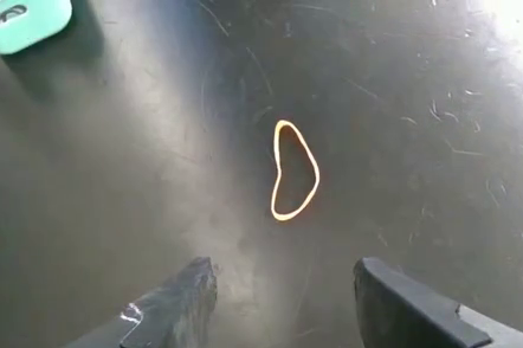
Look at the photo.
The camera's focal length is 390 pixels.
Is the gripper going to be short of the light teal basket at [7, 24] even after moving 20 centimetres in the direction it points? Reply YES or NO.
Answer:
YES
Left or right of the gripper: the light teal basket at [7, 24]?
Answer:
left
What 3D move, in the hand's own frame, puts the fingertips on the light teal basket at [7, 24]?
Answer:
22.4 centimetres to the left, then 9.1 centimetres up, then 26.8 centimetres forward
